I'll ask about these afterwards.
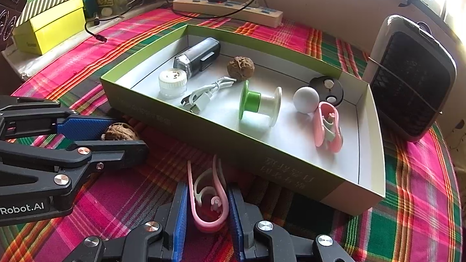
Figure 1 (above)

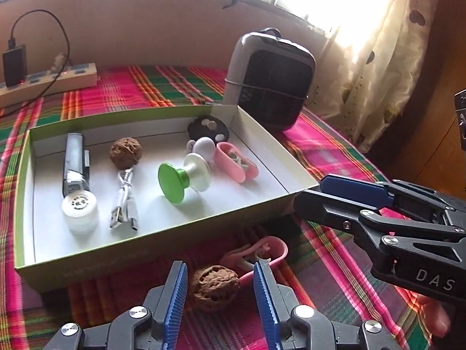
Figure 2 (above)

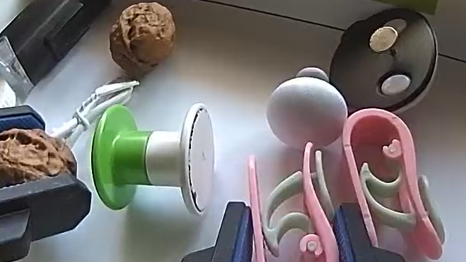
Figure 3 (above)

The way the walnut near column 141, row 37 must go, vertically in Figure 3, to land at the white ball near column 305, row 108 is down.
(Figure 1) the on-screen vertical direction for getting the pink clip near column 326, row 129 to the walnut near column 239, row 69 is up
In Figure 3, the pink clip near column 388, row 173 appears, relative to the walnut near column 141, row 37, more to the right.
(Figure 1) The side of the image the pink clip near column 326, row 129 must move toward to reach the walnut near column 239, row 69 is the left.
